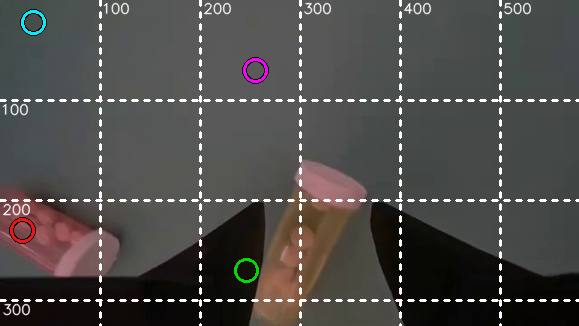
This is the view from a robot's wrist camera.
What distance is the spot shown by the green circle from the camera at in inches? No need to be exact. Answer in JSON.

{"result_in": 3}

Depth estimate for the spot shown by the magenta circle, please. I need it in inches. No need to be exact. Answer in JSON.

{"result_in": 5}

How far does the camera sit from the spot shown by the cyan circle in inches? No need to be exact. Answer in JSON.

{"result_in": 6}

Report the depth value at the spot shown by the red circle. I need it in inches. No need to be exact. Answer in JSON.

{"result_in": 6}

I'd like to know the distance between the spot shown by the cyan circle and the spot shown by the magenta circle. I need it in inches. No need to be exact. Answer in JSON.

{"result_in": 5}

